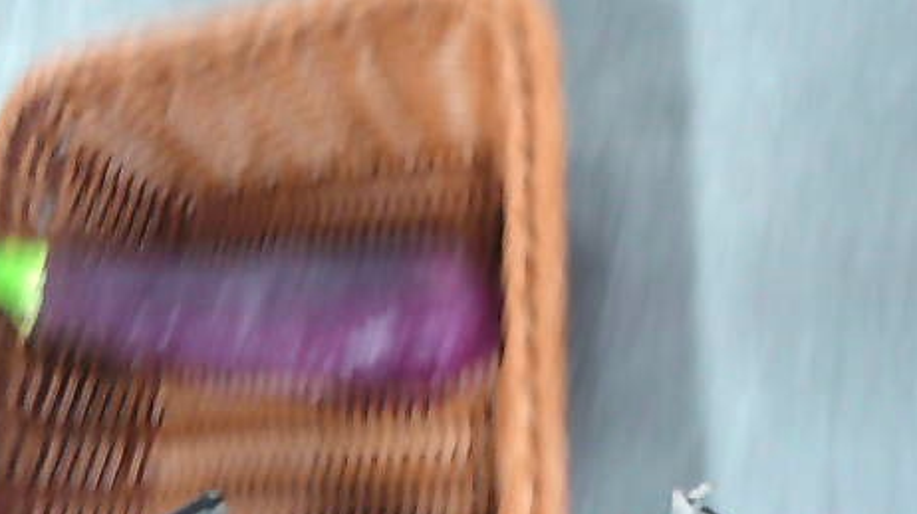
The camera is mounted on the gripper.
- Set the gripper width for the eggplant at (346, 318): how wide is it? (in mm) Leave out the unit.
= 33
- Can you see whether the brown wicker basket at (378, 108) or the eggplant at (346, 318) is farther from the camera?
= brown wicker basket
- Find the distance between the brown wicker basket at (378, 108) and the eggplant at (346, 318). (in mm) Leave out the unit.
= 85
